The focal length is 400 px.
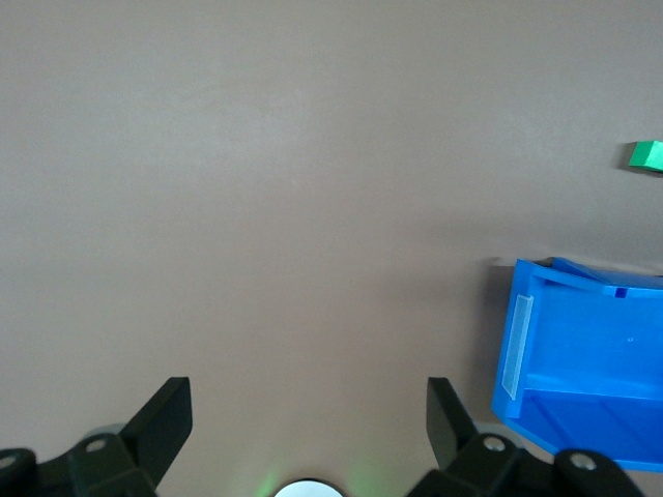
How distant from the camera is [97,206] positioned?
24.81 inches

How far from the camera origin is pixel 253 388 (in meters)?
0.68

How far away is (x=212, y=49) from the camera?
0.57m

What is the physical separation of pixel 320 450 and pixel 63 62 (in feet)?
2.43

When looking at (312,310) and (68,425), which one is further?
(68,425)

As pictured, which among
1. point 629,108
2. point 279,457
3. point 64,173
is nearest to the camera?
point 629,108

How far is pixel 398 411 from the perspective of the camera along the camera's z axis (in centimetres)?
67.3

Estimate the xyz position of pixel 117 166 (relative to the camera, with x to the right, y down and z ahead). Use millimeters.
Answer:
(-335, -134, 616)

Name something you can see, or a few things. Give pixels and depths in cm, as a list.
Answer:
- blue bin (518, 342): 57.6 cm
- green cube (645, 156): 55.2 cm

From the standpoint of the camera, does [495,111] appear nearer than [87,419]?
Yes

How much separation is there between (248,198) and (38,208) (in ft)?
1.12

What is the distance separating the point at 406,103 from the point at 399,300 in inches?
11.71

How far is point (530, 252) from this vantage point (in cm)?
61.0

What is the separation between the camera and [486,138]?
58.0 cm

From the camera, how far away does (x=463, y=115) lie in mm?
575

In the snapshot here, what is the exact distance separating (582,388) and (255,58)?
724 millimetres

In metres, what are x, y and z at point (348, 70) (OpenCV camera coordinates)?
(0.021, -0.260, 0.571)

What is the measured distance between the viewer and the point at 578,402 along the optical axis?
0.63 m
